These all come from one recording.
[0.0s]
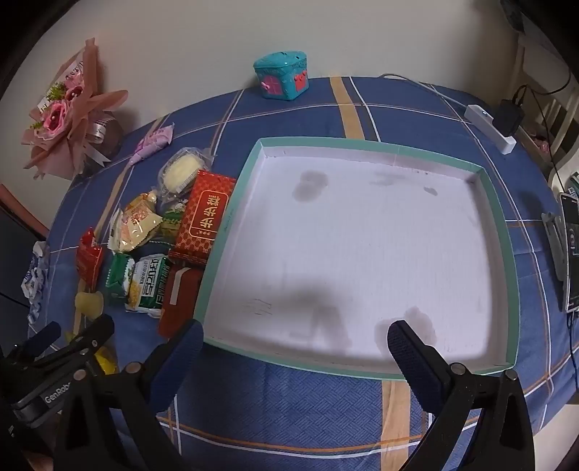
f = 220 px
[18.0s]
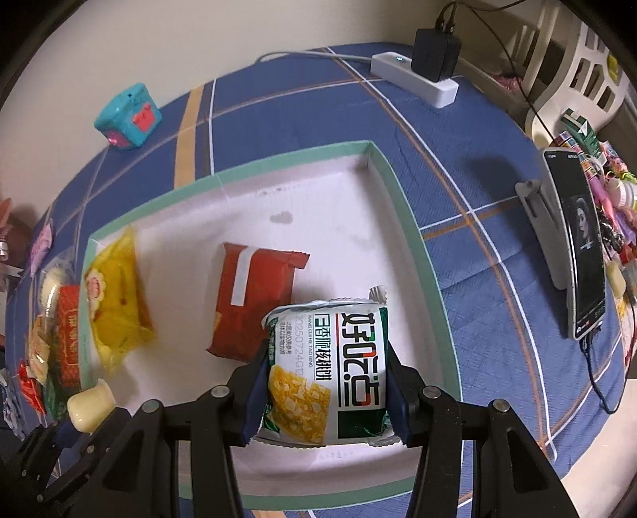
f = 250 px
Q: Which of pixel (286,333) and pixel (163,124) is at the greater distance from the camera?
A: Pixel (163,124).
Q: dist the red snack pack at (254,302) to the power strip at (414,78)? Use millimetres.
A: 303 millimetres.
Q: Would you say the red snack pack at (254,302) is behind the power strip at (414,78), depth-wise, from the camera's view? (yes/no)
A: No.
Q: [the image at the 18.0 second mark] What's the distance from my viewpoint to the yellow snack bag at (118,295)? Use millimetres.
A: 139 millimetres.
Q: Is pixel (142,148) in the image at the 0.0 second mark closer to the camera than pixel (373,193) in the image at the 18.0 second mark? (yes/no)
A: No.
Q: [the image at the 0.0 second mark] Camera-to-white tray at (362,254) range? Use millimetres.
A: 203 millimetres.
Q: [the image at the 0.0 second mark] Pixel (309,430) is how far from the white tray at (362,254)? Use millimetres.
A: 168 millimetres.
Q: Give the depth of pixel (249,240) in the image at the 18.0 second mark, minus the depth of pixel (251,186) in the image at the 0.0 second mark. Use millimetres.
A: -72 millimetres.
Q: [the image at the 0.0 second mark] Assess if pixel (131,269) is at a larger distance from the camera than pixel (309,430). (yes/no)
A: Yes.
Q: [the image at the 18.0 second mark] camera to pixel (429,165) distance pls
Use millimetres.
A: 187 millimetres.
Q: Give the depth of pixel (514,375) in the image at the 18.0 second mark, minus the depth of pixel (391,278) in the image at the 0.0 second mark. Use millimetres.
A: -58 millimetres.
